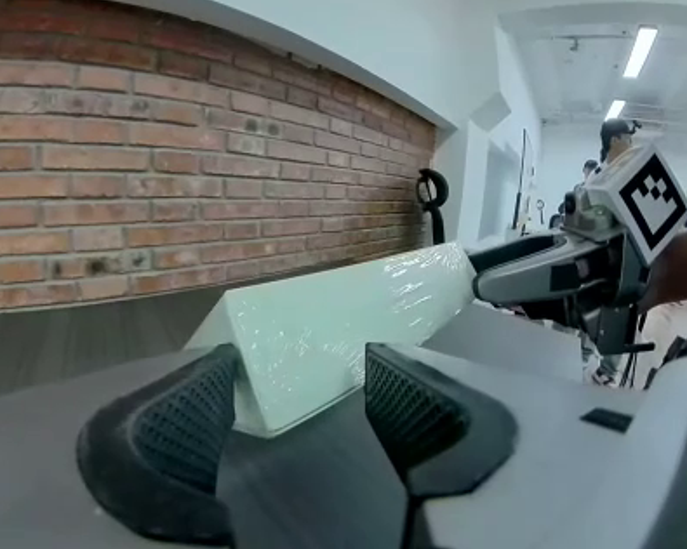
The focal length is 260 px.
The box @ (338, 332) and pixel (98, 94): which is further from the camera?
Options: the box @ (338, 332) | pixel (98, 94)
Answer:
pixel (98, 94)
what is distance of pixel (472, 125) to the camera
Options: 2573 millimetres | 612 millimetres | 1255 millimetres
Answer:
1255 millimetres
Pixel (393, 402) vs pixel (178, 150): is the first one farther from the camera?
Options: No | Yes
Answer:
No
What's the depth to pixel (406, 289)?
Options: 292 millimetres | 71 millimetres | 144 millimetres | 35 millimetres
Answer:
144 millimetres
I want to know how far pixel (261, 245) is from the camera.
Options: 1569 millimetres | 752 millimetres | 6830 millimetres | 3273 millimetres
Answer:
752 millimetres
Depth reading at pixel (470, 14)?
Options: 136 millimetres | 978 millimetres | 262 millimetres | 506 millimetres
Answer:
978 millimetres
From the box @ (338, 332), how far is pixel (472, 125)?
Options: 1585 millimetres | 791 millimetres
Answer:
1585 millimetres
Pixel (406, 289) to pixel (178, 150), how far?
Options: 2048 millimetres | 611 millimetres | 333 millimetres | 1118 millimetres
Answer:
611 millimetres
